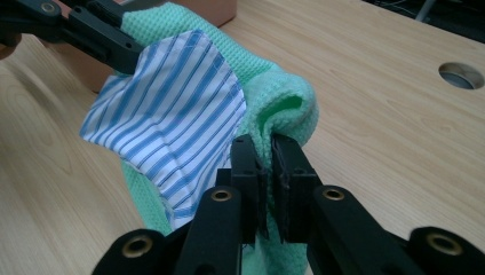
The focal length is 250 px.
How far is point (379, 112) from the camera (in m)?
0.273
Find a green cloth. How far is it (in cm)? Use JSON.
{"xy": [281, 111], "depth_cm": 10.0}
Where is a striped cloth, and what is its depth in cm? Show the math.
Pixel: (166, 114)
Opposite edges: (132, 166), (231, 68)
Span in pixels = sqrt((231 - 132)^2 + (166 - 68)^2) = 139 px
Physical span: about 7.0 cm
Depth = focal length * physical span / span in pixels = 250 * 7.0 / 139 = 12.6 cm
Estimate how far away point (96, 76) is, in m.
0.276
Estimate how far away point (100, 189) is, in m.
0.227
